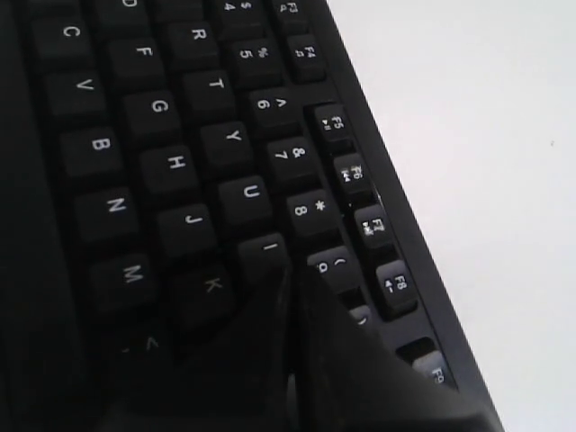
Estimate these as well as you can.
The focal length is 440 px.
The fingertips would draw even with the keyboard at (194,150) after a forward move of 1.3in.
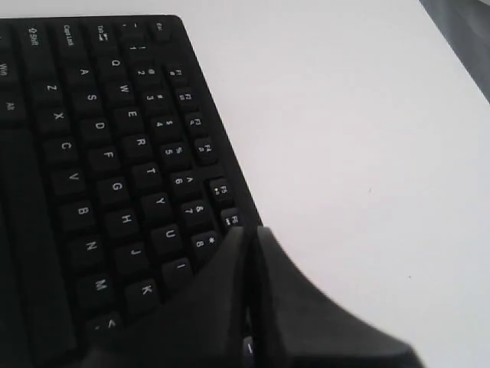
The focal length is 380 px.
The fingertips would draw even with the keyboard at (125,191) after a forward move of 3.3in.
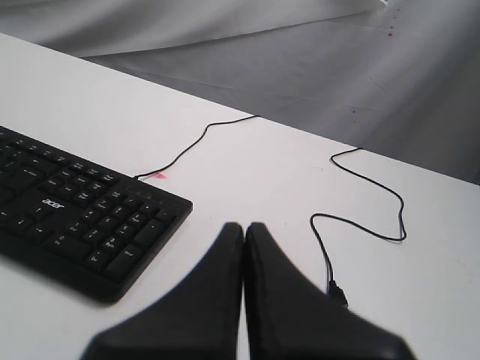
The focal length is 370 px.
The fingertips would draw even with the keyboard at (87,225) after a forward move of 8.0in.
